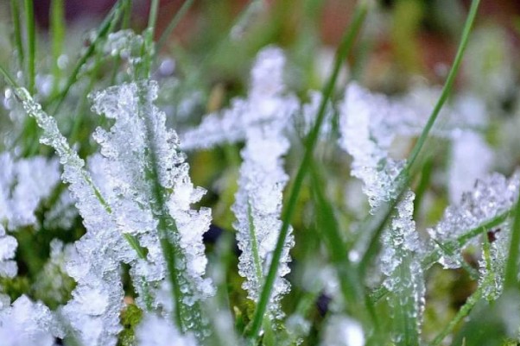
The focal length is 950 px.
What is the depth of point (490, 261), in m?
0.13
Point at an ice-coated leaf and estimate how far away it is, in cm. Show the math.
Location: (263, 179)
Edge pixels: (269, 311), (271, 47)
Span in pixels = √((271 - 269)² + (311 - 47)²) = 264 px
Actual span ≈ 4.1 cm
Distance = focal length × actual span / span in pixels = 950 × 4.1 / 264 = 14.8 cm
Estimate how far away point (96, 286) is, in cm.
12.6
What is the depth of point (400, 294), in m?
0.12
